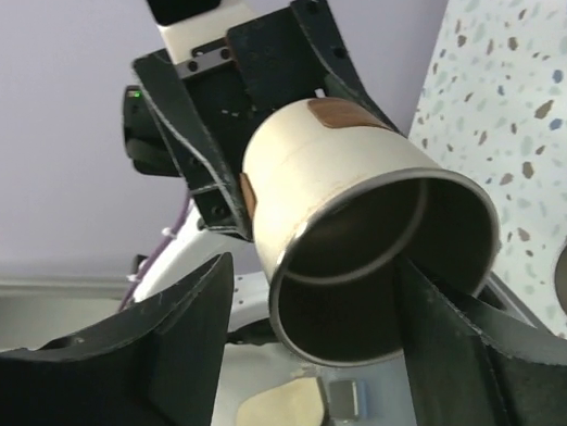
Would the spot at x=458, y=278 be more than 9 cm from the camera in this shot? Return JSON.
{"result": true}
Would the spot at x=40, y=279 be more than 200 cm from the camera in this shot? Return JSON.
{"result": false}
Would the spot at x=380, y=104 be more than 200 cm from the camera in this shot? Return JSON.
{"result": false}
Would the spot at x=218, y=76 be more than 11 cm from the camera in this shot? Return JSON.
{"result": true}
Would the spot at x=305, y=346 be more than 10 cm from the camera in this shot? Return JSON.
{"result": true}
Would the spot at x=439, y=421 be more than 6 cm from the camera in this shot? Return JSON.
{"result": true}
